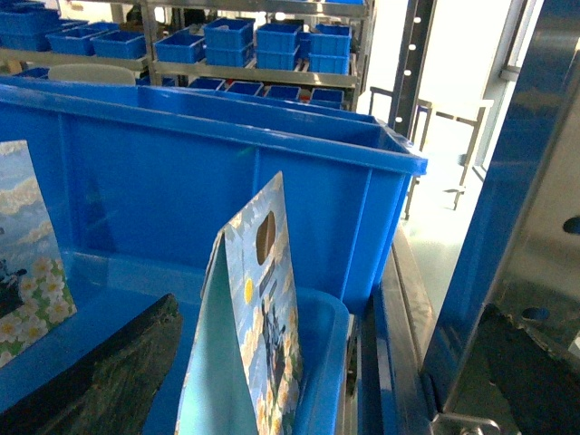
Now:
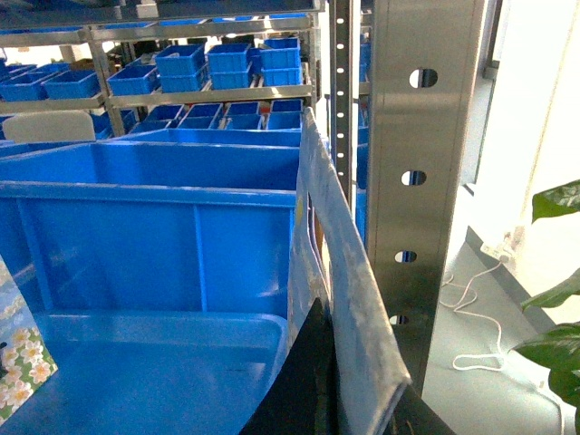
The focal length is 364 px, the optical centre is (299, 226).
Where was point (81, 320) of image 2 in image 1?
[107, 263]
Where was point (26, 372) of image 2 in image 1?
[43, 307]
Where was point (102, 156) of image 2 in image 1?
[147, 99]
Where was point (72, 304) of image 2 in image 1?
[100, 245]
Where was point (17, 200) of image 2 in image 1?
[59, 117]
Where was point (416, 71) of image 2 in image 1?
out of view
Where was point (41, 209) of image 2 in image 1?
[82, 131]
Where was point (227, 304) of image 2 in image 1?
hidden
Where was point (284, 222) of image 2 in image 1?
[357, 183]
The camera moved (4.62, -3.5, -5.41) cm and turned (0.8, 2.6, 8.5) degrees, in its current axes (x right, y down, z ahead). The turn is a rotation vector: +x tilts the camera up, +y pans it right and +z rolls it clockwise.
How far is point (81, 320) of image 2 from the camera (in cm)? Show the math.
In image 1: (107, 263)
Lens distortion: small
Without the rotation = (107, 263) rotated by (-0.8, -2.6, -8.5) degrees = (93, 299)
Parallax in y = 299 - 320 = -21 px
Pixels from centre = 299 - 226 = 73 px
Depth = (focal length * move down - pixels from centre * move ahead) / parallax = (364 * (-3.5) - 73 * (-5.41)) / (-21) = (-1274 - (-394.93)) / (-21) = -879.07 / (-21) = 41.9 cm
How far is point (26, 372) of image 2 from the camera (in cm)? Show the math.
In image 1: (43, 307)
Lens distortion: small
Without the rotation = (43, 307) rotated by (-0.8, -2.6, -8.5) degrees = (32, 355)
Parallax in y = 355 - 372 = -17 px
Pixels from centre = 355 - 226 = 129 px
Depth = (focal length * move down - pixels from centre * move ahead) / parallax = (364 * (-3.5) - 129 * (-5.41)) / (-17) = (-1274 - (-697.89)) / (-17) = -576.11 / (-17) = 33.9 cm
